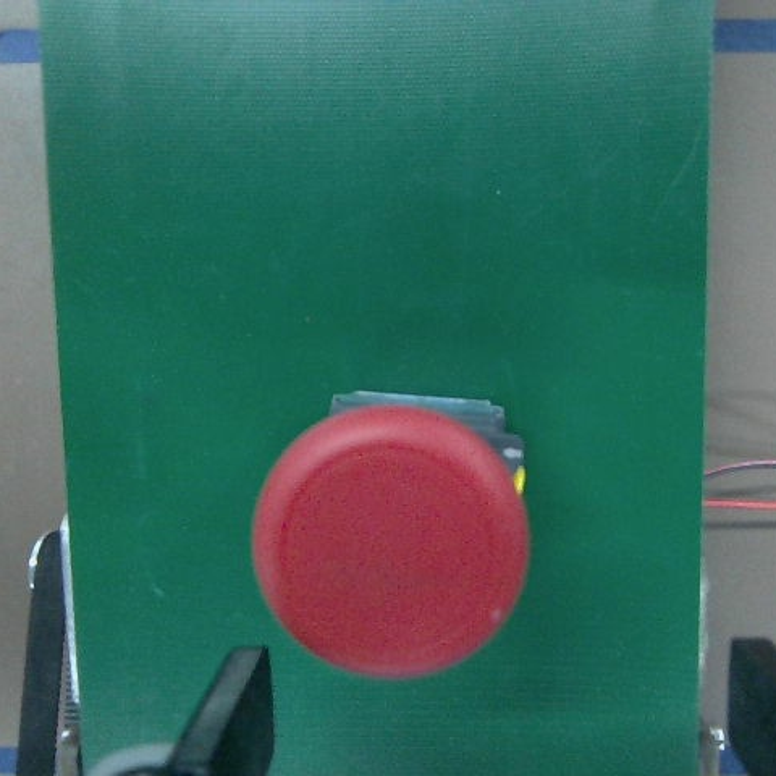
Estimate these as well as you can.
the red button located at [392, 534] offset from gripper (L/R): Left by 2.0cm
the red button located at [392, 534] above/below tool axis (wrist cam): Up by 3.4cm
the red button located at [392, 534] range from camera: 13.3cm
